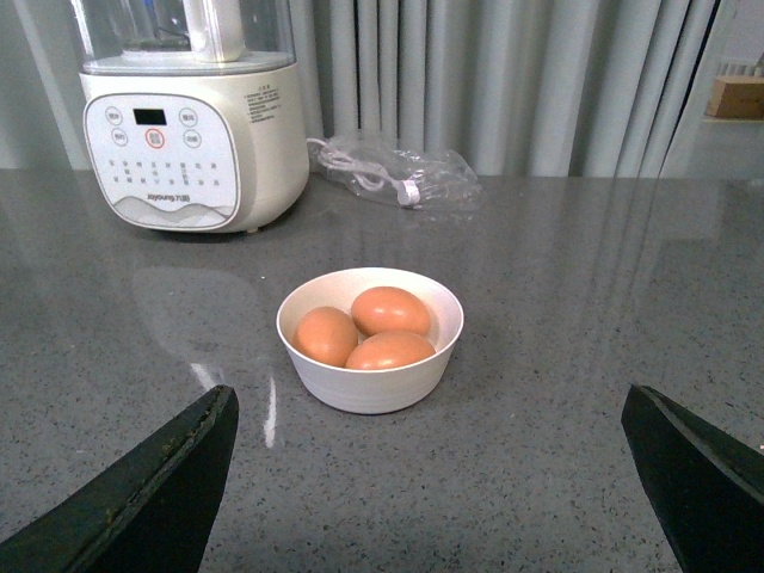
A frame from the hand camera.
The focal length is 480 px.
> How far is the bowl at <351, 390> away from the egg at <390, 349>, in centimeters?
~3.3 centimeters
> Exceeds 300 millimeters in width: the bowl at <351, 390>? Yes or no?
no
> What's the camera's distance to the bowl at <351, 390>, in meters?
~0.269 meters
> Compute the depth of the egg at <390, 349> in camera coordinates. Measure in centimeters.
~27.6 centimeters
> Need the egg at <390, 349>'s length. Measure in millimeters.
~50 millimeters
